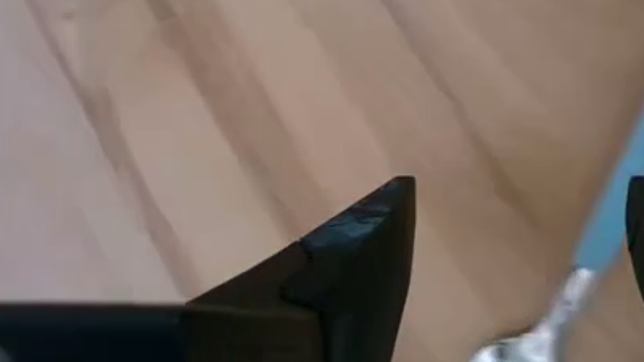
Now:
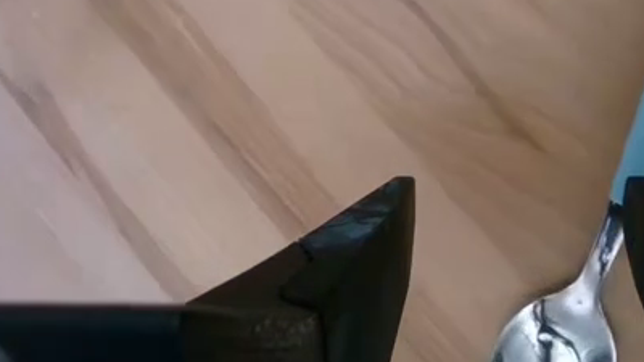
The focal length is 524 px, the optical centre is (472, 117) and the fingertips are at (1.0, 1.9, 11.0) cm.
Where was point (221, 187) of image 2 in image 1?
[245, 205]
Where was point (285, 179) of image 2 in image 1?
[303, 207]
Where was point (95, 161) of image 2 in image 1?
[139, 166]
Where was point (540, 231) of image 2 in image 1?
[512, 279]
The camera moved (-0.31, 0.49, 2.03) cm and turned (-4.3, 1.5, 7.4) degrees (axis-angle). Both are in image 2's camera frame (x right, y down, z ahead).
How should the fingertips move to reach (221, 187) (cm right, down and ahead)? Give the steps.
Match in image 1: (245, 205)
Lens distortion: small
Corrected for the turn = (245, 205) rotated by (4.3, -1.5, -7.4) degrees = (242, 195)
Disparity in x = 242 − 221 = 21 px
Pixels from centre = 242 − 472 = -230 px
Depth = (focal length × move right − pixels from centre × move ahead) / disparity = (524 × (-0.31) − (-230) × 2.03) / 21 = (-162.44 − (-466.9)) / 21 = 304.46 / 21 = 14.5 cm
Right of the camera = (x − centre x) × depth / focal length = (221 − 472) × 14.5 / 524 = -6.9 cm
Down from the camera = (y − centre y) × depth / focal length = (187 − 117) × 14.5 / 524 = 1.9 cm
From the fingertips = (right, down, depth) − fingertips = (-6.9, 1.9, 14.5) − (1.0, 1.9, 11.0) = (-7.9, 0.0, 3.5) cm
Between the fingers? no
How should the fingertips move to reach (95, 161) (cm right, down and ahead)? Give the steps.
Match in image 1: (139, 166)
Lens distortion: small
Corrected for the turn = (139, 166) rotated by (4.3, -1.5, -7.4) degrees = (129, 171)
Disparity in x = 129 − 95 = 34 px
Pixels from centre = 129 − 472 = -343 px
Depth = (focal length × move right − pixels from centre × move ahead) / disparity = (524 × (-0.31) − (-343) × 2.03) / 34 = (-162.44 − (-696.29)) / 34 = 533.85 / 34 = 15.7 cm
Right of the camera = (x − centre x) × depth / focal length = (95 − 472) × 15.7 / 524 = -11.3 cm
Down from the camera = (y − centre y) × depth / focal length = (161 − 117) × 15.7 / 524 = 1.3 cm
From the fingertips = (right, down, depth) − fingertips = (-11.3, 1.3, 15.7) − (1.0, 1.9, 11.0) = (-12.3, -0.6, 4.7) cm
Between the fingers? no
